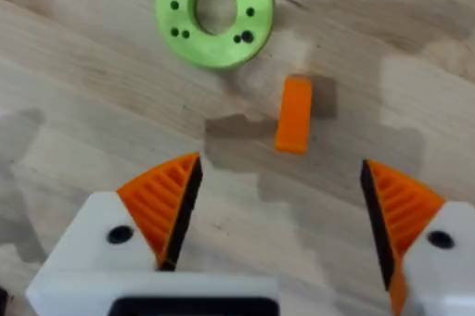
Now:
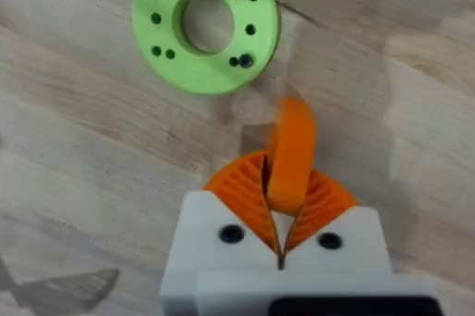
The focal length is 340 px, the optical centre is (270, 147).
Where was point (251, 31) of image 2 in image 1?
[251, 14]
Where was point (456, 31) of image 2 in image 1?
[419, 11]
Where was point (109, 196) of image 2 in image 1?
[131, 166]
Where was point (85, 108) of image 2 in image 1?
[113, 87]
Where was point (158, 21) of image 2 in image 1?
[176, 7]
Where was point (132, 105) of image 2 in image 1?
[152, 82]
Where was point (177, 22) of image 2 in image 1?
[191, 8]
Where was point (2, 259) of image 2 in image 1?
[34, 229]
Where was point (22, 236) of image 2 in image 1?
[53, 206]
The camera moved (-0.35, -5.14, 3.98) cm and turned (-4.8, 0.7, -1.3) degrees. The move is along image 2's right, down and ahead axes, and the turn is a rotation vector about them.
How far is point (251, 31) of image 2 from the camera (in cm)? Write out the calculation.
Same point in image 1: (251, 14)
Lens distortion: small
Corrected for the turn = (251, 14) rotated by (4.8, -0.7, 1.3) degrees = (250, -21)
Parallax in y = -21 - 31 = -52 px
Pixels from centre = -21 - 147 = -168 px
Depth = (focal length · move down - pixels from centre · move ahead) / parallax = (340 · (-5.14) - (-168) · 3.98) / (-52) = (-1747.6 - (-668.64)) / (-52) = -1078.96 / (-52) = 20.7 cm
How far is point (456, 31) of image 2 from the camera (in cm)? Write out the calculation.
Same point in image 1: (419, 11)
Lens distortion: small
Corrected for the turn = (419, 11) rotated by (4.8, -0.7, 1.3) degrees = (423, -19)
Parallax in y = -19 - 31 = -50 px
Pixels from centre = -19 - 147 = -166 px
Depth = (focal length · move down - pixels from centre · move ahead) / parallax = (340 · (-5.14) - (-166) · 3.98) / (-50) = (-1747.6 - (-660.68)) / (-50) = -1086.92 / (-50) = 21.7 cm
